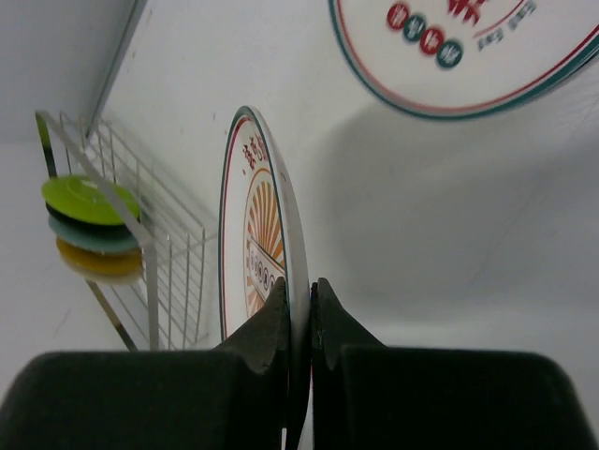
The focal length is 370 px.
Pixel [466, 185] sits 9.6 in from the camera.
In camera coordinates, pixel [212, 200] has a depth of 19.4 in.
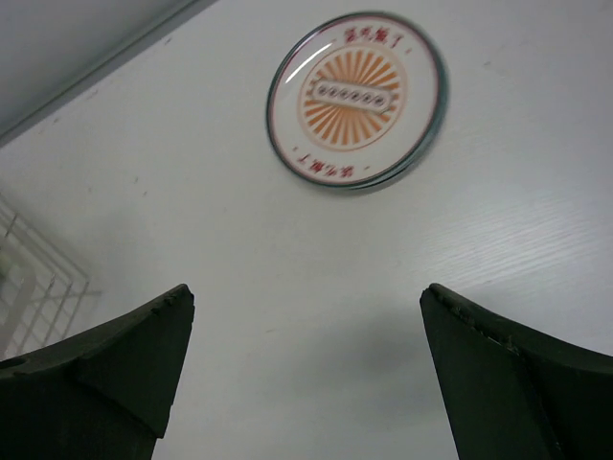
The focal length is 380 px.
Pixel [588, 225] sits 11.7 in from the camera.
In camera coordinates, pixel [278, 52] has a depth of 17.1 in.
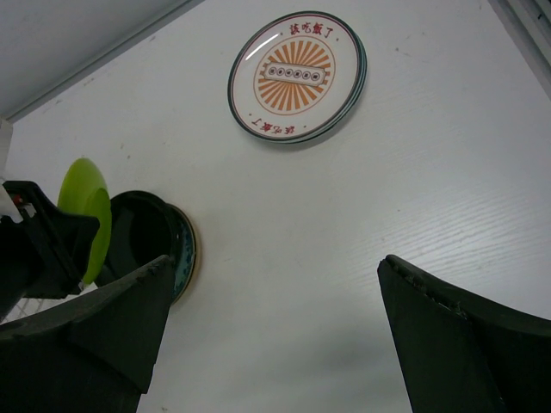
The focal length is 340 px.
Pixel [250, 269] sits 16.6 in from the camera.
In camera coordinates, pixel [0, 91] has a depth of 26.8 in.
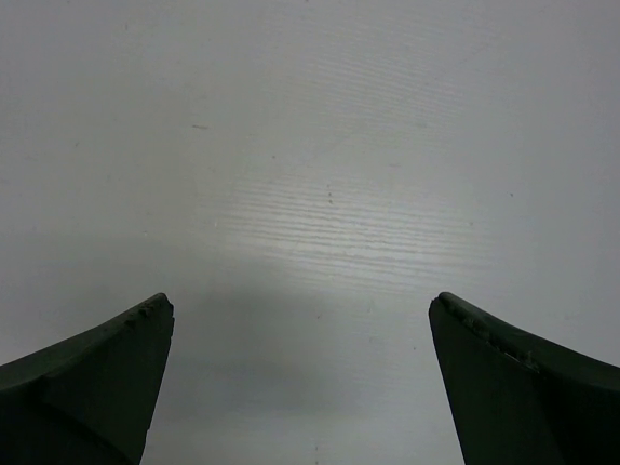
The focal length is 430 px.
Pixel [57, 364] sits 3.3 in from the camera.
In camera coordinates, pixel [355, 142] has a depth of 11.2 in.
